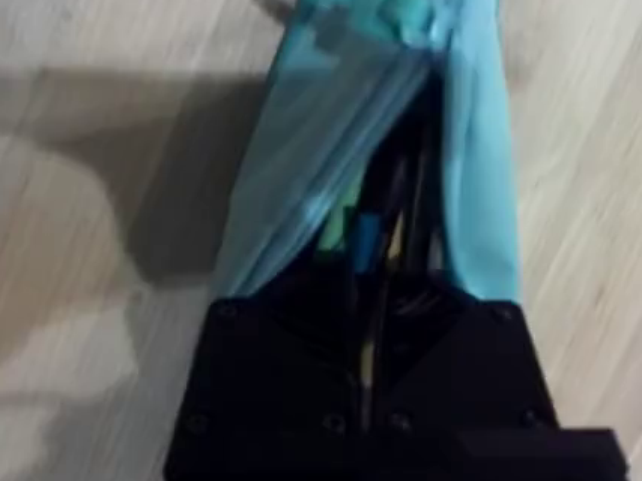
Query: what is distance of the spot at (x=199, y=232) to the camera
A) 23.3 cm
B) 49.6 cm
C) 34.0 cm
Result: A
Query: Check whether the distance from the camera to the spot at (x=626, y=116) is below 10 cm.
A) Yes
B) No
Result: B
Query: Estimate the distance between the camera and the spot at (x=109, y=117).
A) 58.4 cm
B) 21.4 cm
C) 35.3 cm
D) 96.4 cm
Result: B
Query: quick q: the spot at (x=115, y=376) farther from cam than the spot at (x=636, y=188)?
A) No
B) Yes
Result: A
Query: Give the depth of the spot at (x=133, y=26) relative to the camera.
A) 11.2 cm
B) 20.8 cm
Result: B
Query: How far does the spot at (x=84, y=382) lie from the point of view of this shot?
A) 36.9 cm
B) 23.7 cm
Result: B
